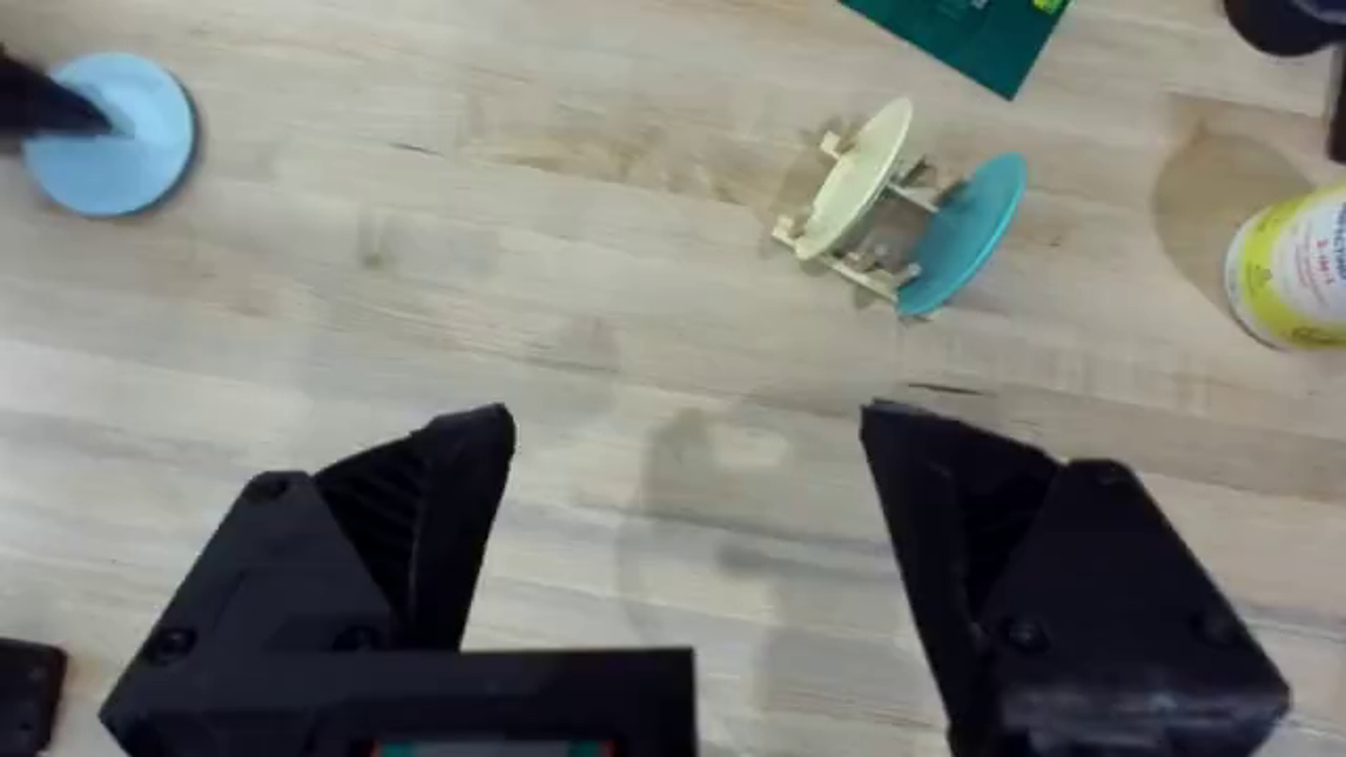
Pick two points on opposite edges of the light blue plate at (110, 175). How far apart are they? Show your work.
Real size: about 11.5 cm
Opposite edges: (83, 213), (143, 60)
Size in pixels = sqrt((143 - 83)^2 + (213 - 60)^2) = 164 px
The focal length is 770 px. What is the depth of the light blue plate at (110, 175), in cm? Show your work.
Depth = focal length * real size / size in pixels = 770 * 11.5 / 164 = 54.0 cm
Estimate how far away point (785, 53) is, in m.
0.549
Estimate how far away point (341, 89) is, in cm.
54.4
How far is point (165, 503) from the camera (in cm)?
52.2
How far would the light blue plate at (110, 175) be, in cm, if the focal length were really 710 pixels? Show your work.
Depth = focal length * real size / size in pixels = 710 * 11.5 / 164 = 49.8 cm
